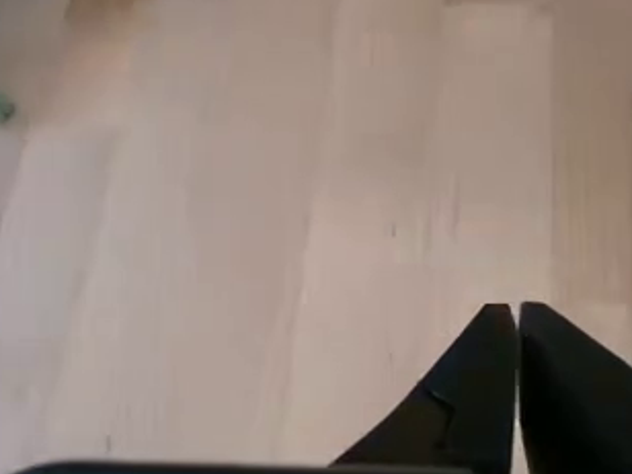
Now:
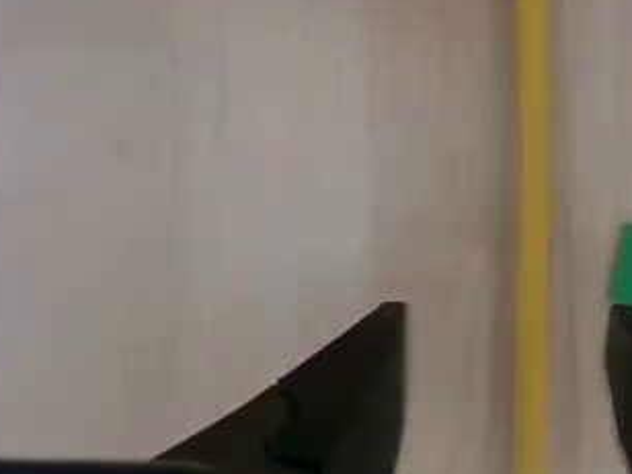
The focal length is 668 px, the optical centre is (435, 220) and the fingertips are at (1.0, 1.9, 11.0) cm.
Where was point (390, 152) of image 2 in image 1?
[563, 240]
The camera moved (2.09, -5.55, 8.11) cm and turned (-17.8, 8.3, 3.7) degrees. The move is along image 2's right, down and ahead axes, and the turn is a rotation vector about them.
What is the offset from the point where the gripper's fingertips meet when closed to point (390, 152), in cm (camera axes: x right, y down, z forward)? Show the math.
Same point in image 1: (563, 240)
Lens distortion: small
With the camera's turn undone = (563, 240) rotated by (17.8, -8.3, -3.7) degrees = (461, 23)
Shift in y = 23 − 152 = -129 px
Pixels from centre = 23 − 220 = -197 px
Depth = (focal length × move down − pixels from centre × move ahead) / shift = (668 × (-5.55) − (-197) × 8.11) / (-129) = (-3707.4 − (-1597.67)) / (-129) = -2109.73 / (-129) = 16.4 cm
Right of the camera = (x − centre x) × depth / focal length = (390 − 435) × 16.4 / 668 = -1.1 cm
Down from the camera = (y − centre y) × depth / focal length = (152 − 220) × 16.4 / 668 = -1.7 cm
Offset = (right, down, depth) − fingertips = (-1.1, -1.7, 16.4) − (1.0, 1.9, 11.0) = (-2.1, -3.6, 5.4) cm
Between the fingers? no
